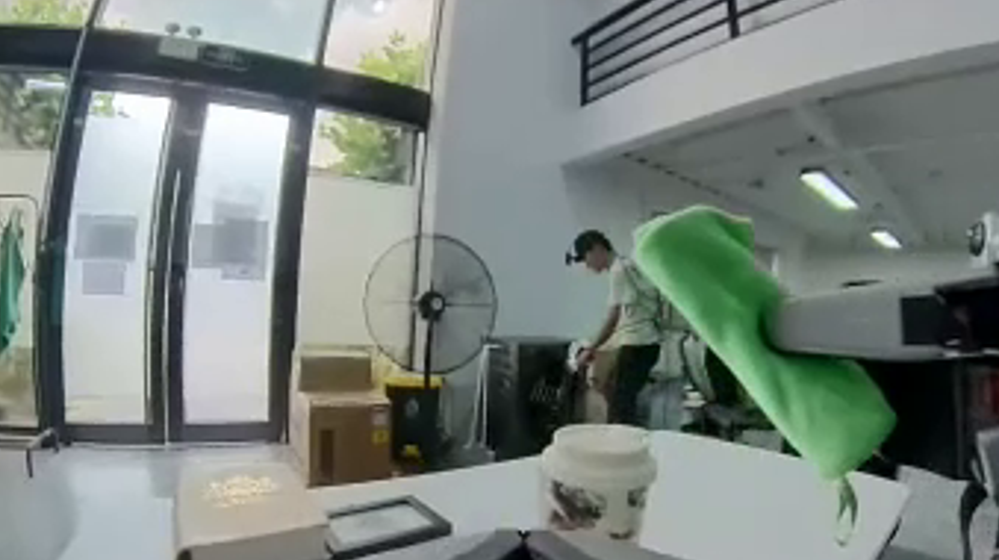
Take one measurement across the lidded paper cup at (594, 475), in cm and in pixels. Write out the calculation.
Actual span: about 8.0 cm
Edge pixels: (544, 462), (650, 490)
Span in pixels = sqrt((650 - 544)^2 + (490 - 462)^2) = 110 px
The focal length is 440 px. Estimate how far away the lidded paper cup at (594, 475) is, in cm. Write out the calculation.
Depth = focal length * actual span / span in pixels = 440 * 8.0 / 110 = 32.0 cm
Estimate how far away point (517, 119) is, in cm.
359.6
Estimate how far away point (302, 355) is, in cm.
259.2
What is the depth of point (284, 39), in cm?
274.8
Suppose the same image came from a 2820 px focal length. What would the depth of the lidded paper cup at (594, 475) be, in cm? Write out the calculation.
Depth = focal length * actual span / span in pixels = 2820 * 8.0 / 110 = 205.1 cm
